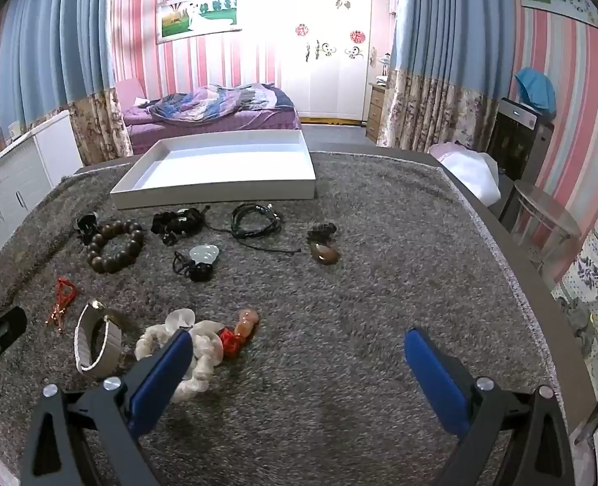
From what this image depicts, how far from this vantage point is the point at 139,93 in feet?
9.81

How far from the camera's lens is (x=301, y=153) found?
51.0 cm

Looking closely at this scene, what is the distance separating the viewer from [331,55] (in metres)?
2.85

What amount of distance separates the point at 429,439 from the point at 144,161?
0.61 m

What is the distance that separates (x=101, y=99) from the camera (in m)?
1.04

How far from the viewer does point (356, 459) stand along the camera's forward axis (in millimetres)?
131

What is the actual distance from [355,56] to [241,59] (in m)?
1.69

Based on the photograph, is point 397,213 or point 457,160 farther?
point 457,160

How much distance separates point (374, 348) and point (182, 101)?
9.495ft

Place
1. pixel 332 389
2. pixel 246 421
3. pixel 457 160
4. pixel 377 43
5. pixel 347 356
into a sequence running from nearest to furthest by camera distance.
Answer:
pixel 246 421, pixel 332 389, pixel 347 356, pixel 457 160, pixel 377 43

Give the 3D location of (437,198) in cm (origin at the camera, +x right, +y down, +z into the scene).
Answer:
(25.1, -8.4, 41.4)

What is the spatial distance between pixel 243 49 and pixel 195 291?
4130mm

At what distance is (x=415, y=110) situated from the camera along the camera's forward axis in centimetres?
144.0

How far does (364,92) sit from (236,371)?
3.97 m

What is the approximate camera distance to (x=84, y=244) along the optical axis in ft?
0.91

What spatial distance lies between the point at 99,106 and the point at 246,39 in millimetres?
2881

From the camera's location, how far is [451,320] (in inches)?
8.84

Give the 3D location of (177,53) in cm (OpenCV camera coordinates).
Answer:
(-186.1, -296.6, 284.6)

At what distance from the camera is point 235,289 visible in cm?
24.9

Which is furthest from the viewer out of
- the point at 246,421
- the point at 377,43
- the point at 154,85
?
the point at 154,85

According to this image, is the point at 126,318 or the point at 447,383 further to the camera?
the point at 126,318

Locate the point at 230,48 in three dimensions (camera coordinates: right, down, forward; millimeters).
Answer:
(-1024, -2959, 2960)

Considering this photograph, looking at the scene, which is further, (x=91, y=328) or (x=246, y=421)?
(x=91, y=328)
